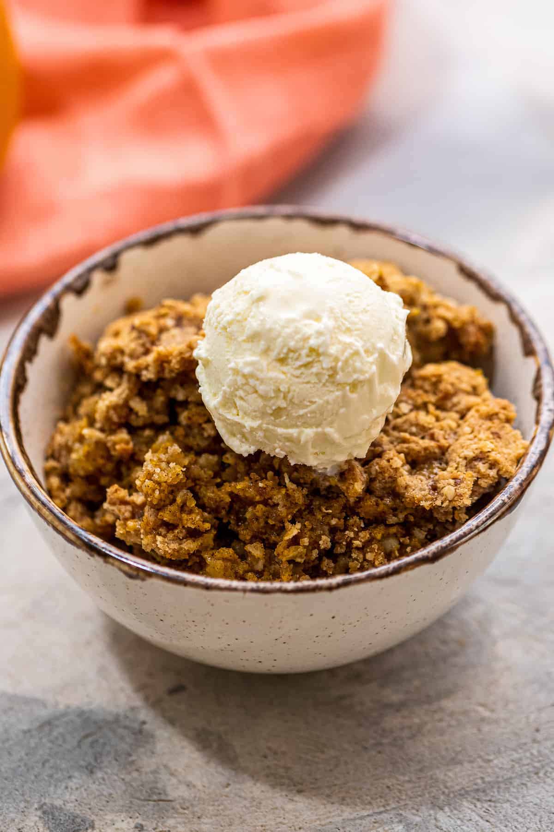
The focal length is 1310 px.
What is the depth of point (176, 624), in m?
0.293
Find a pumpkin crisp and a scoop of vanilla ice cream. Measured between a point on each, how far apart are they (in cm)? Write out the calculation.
Pumpkin crisp: pixel (258, 497), depth ≈ 30.0 cm
Scoop of vanilla ice cream: pixel (303, 359), depth ≈ 29.3 cm
Offset in the image plane ≈ 3.3 cm
Depth offset = 30.0 − 29.3 = 0.7 cm
Straight-line distance = √(offset in the image plane² + depth offset²) = √(3.3² + 0.7²) = 3.4 cm
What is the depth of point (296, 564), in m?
0.298
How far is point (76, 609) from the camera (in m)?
0.355
